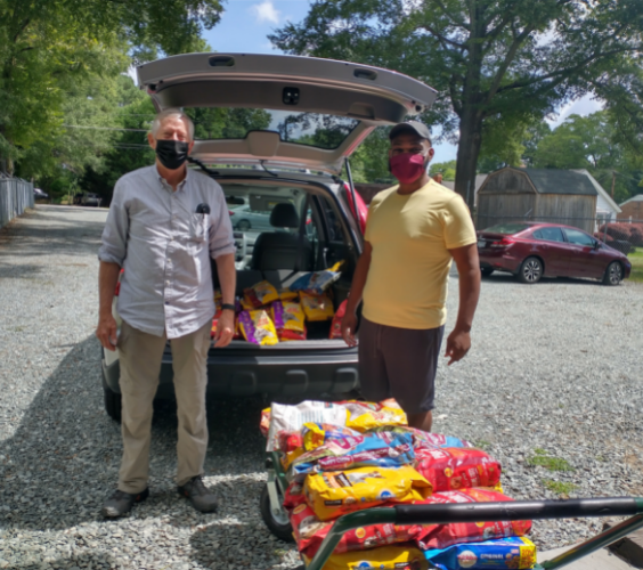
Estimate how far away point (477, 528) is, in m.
1.943
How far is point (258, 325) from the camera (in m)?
3.871
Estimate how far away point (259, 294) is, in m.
4.457
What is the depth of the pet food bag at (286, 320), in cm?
416.4
